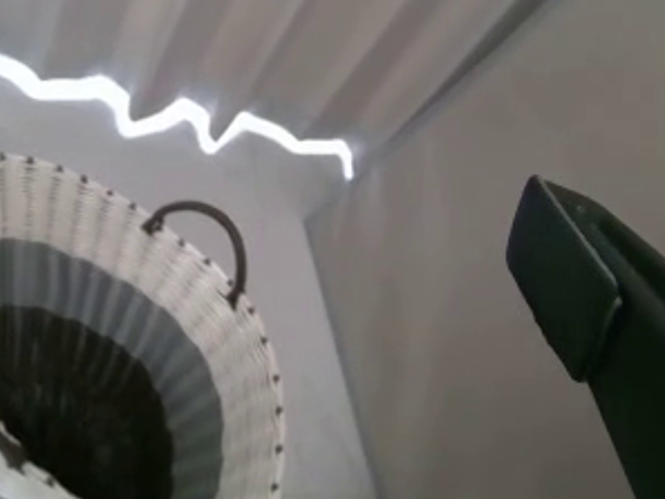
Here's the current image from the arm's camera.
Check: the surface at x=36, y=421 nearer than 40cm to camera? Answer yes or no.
no

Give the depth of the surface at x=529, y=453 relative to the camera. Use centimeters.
Approximately 113.5cm.

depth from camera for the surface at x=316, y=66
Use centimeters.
About 150.8cm.

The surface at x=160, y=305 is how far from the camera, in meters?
It's about 0.942m away.

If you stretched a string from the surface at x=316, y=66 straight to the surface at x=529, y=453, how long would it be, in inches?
Around 32.7in.

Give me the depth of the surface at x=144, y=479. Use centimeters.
104.0cm, roughly.

